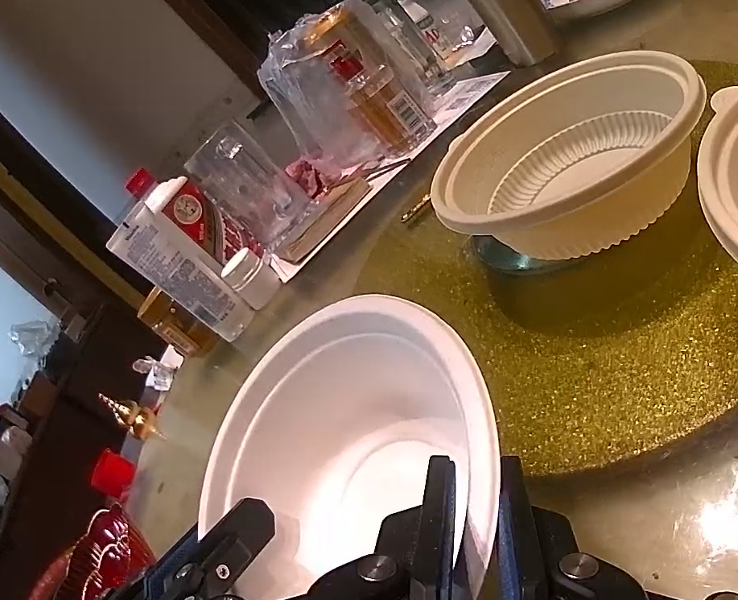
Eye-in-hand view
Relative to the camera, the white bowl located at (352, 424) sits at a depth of 191 millimetres.
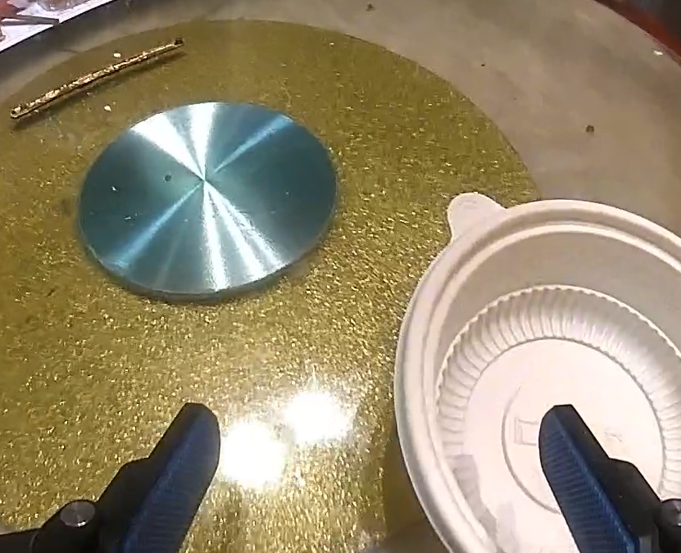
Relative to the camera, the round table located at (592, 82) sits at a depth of 371 millimetres.
